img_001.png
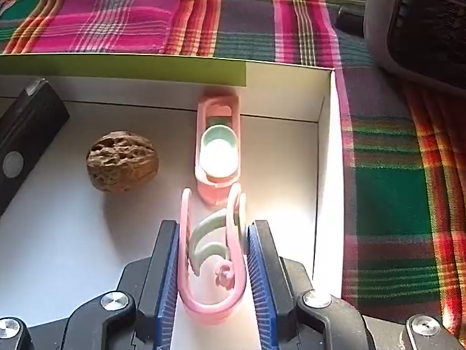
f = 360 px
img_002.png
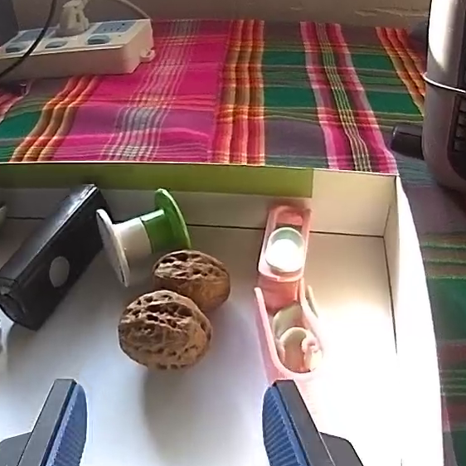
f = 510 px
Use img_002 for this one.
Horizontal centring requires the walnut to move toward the right.
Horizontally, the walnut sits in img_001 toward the left.
